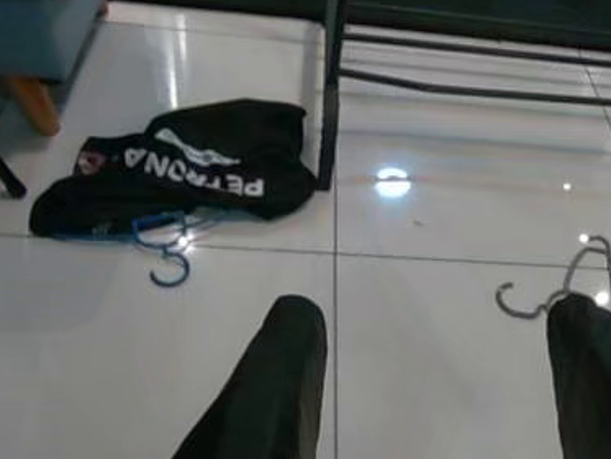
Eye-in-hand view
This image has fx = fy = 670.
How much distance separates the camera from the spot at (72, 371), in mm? Roughly 827 millimetres
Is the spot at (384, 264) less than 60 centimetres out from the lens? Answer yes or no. No
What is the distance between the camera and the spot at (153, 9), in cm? Roughly 132 centimetres
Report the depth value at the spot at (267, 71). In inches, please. Roughly 48 inches
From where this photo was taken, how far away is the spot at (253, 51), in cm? Roughly 125 centimetres
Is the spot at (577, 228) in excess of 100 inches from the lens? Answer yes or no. No
